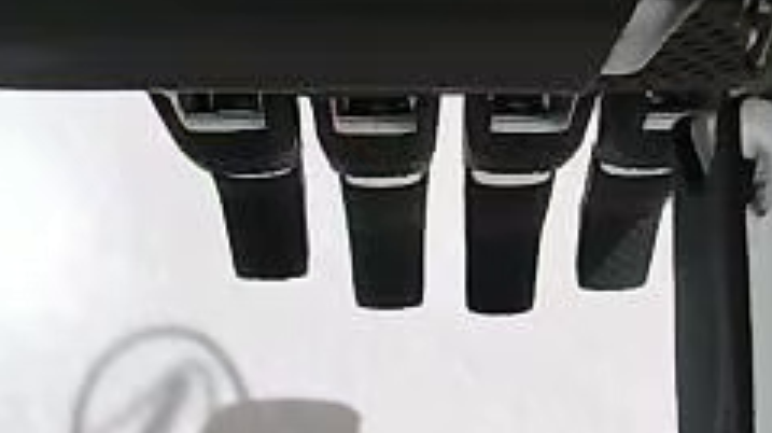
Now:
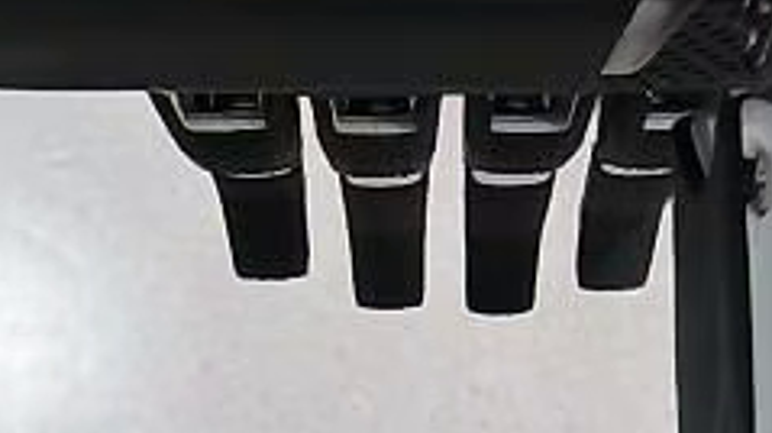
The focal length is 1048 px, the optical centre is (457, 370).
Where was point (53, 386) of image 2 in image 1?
out of view
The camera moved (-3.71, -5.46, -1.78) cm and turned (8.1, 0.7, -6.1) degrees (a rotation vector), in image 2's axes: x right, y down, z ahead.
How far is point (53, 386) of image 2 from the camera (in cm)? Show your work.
Match in image 1: out of view, so can't triangulate
Depth by eye ≈ 58.1 cm
